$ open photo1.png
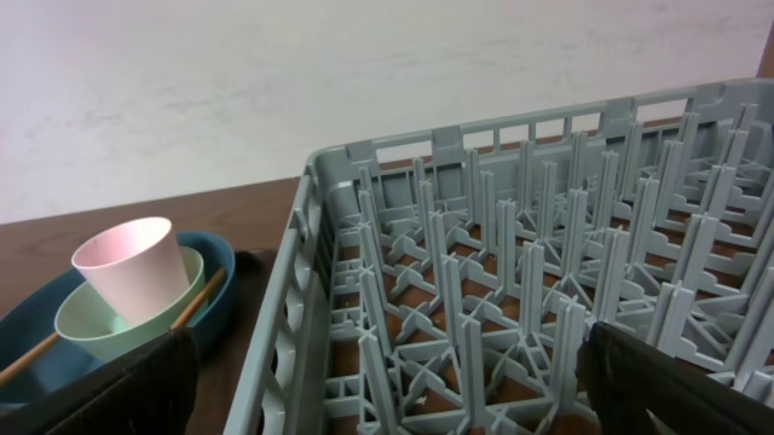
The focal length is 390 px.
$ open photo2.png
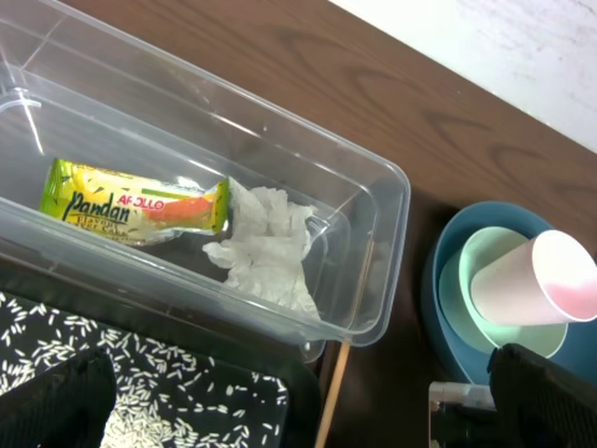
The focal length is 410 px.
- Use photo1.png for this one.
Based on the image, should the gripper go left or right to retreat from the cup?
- right
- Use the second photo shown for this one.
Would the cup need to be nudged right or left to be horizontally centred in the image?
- left
